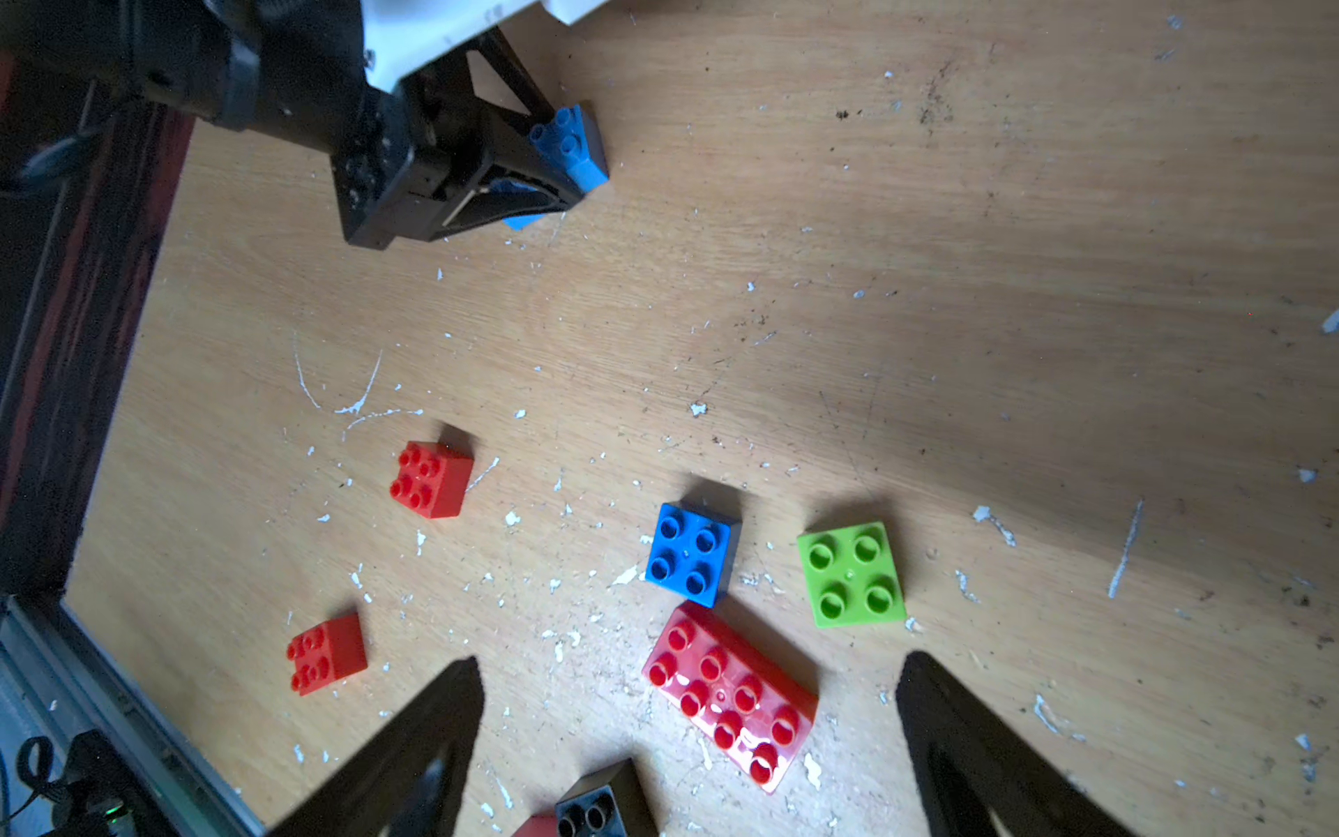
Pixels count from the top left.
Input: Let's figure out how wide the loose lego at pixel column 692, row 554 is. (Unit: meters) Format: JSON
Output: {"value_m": 0.034}
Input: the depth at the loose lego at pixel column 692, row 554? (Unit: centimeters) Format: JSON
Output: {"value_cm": 19.1}
